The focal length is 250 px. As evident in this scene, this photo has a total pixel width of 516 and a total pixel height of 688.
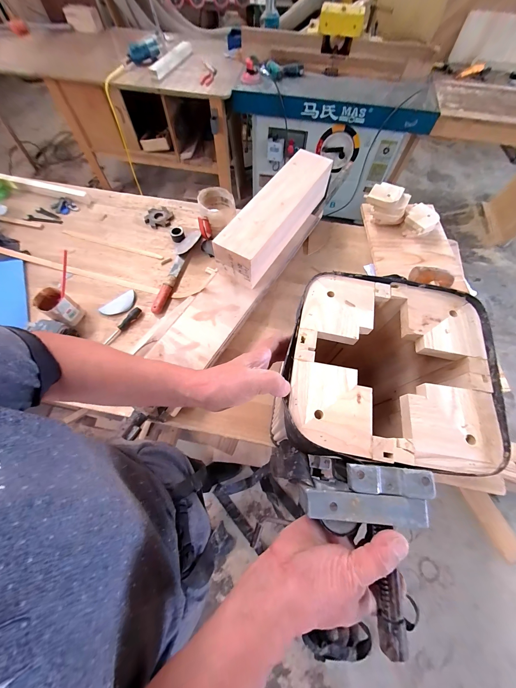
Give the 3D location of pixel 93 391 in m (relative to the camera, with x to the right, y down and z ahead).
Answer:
(-0.202, 0.058, 0.304)

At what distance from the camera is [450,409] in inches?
11.18

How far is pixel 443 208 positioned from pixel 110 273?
2.53 metres

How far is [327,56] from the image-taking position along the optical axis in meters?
1.46

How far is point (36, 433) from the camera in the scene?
0.22 m

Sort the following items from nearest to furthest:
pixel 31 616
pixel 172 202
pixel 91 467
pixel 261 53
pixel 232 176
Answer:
pixel 31 616
pixel 91 467
pixel 172 202
pixel 261 53
pixel 232 176

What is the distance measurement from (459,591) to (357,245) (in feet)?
5.00

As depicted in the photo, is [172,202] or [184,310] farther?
[172,202]

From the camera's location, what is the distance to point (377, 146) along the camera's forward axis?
149.7cm

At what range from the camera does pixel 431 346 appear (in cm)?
31.9

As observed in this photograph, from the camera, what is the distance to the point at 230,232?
65.6cm

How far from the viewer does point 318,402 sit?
287 mm

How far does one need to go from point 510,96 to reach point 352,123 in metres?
0.85

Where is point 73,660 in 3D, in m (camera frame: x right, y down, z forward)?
(-0.132, 0.226, 0.177)

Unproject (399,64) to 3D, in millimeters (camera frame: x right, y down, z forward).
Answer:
(798, -1572, 1391)

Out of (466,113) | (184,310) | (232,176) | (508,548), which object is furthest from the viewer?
(232,176)

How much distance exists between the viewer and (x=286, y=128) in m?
1.50

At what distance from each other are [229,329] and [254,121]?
1571mm

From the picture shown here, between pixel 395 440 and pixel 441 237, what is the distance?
2.865 feet

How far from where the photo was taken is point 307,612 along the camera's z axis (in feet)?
0.69

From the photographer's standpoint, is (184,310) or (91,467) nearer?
(91,467)

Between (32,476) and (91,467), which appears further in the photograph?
(91,467)

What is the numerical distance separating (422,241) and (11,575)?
111.1 cm
